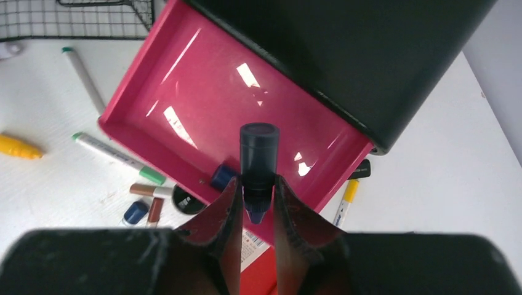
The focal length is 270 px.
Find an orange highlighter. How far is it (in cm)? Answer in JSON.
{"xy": [13, 147], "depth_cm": 31.5}
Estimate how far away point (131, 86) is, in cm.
19.0
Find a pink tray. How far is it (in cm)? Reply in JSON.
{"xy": [200, 87], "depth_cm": 21.1}
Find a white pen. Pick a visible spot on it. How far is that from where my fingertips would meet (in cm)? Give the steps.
Where the fingertips would meet: pixel (259, 181), depth: about 14.9 cm
White pen: pixel (82, 138), depth: about 32.4 cm
Ahead = object depth - fingertip depth = 32.4 - 14.9 = 17.5 cm
Right of the fingertips: about -21.9 cm
Down from the fingertips: about -3.2 cm
Straight-line distance = sqrt(ahead^2 + right^2 + down^2) = sqrt(17.5^2 + (-21.9)^2 + (-3.2)^2) = 28.2 cm
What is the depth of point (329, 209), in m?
0.359
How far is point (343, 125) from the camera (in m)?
0.205
